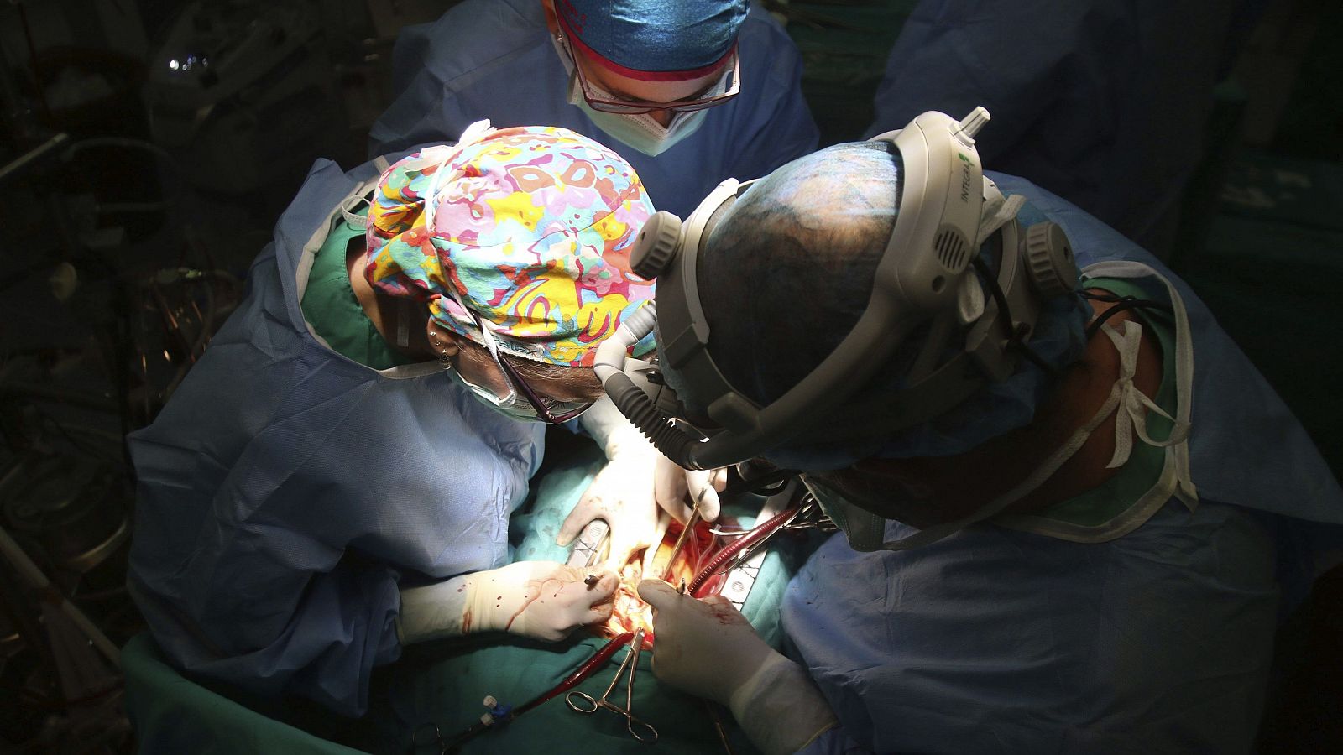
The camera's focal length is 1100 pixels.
Q1. Who's farther from the camera here, the colorful floral surgical cap seen at column 514, row 239 or the white latex glove seen at column 509, row 602?
A1. white latex glove

Q2. check: width of the colorful floral surgical cap seen at column 514, row 239 < 3.8 inches? Write 1 for yes and 0 for no.
A2. 0

Q3. How far does the headlamp headset extend at its longest, in inches? Number only.
A3. 12.0

Q4. how long is the eyeglasses seen at column 646, row 105 actually, not in the image
Use inches. Number only.
A4. 6.1

Q5. Could you tell me whether the headlamp headset would fit into a gap 3 inches wide? Write 1 for yes and 0 for no.
A5. 0

Q6. The headlamp headset and the eyeglasses seen at column 646, row 105: which one is nearer to the camera?
A6. headlamp headset

